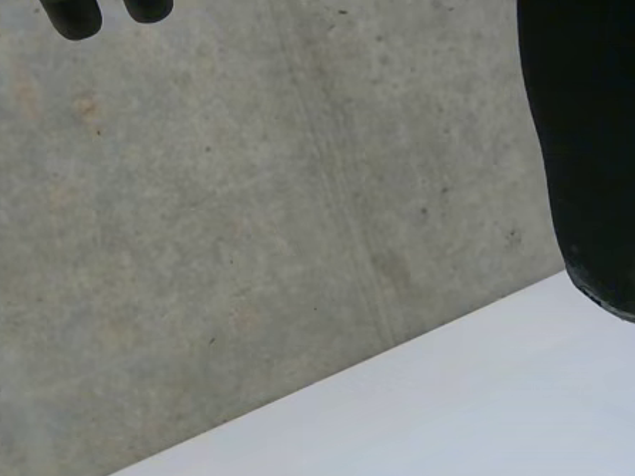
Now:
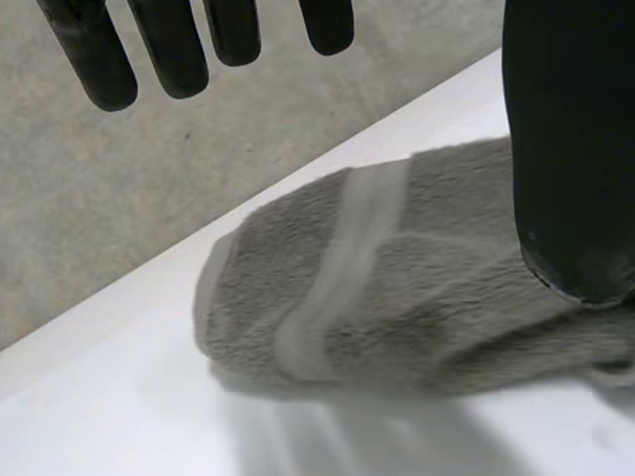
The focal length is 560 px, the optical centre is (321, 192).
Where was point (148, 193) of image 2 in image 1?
[164, 390]
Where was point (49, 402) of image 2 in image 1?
out of view
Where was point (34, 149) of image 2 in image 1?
[70, 336]
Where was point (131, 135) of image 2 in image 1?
[161, 333]
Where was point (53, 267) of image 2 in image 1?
[59, 450]
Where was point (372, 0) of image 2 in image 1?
[402, 237]
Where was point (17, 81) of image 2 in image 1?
[70, 273]
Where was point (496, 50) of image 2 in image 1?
[511, 294]
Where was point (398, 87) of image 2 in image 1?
[415, 317]
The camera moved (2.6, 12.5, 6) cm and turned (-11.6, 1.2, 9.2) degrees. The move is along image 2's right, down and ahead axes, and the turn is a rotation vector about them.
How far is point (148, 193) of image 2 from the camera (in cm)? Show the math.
Same point in image 1: (164, 390)
Lens distortion: small
Without the rotation = (164, 390) rotated by (11.6, -1.2, -9.2) degrees = (183, 293)
Shift in y = 293 - 193 = 100 px
Pixels from centre = 293 - 192 = 101 px
Depth = (focal length × move down - pixels from centre × move ahead) / shift = (560 × 12.5 - 101 × 6) / 100 = (7000 - 606) / 100 = 6394 / 100 = 63.9 cm
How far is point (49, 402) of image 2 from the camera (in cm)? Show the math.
Same point in image 1: out of view, so can't triangulate
Estimated depth ≈ 47.6 cm
